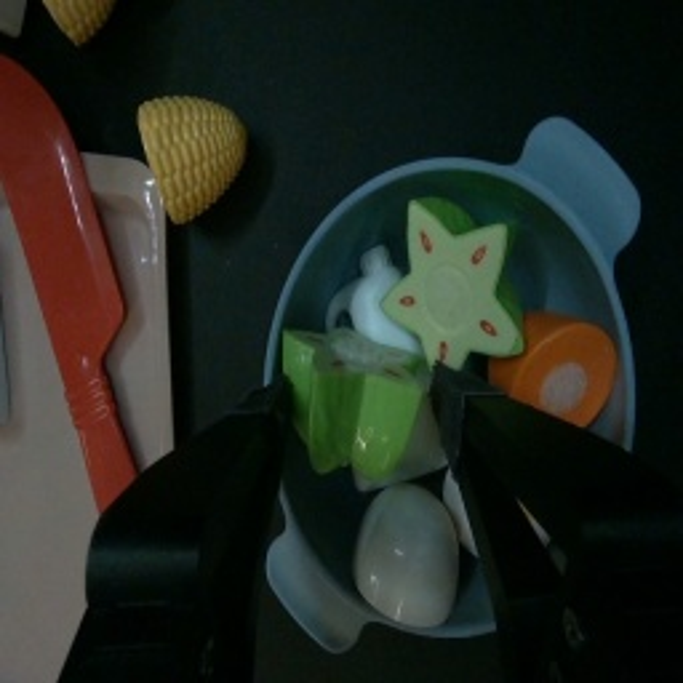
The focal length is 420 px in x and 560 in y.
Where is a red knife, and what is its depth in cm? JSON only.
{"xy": [81, 268], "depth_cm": 18.9}
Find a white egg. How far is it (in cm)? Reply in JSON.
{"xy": [404, 548], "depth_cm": 13.6}
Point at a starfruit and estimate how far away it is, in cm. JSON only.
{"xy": [452, 281], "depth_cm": 13.9}
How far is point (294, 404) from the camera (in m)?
0.138
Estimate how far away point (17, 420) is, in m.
0.206
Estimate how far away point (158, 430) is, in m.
0.195
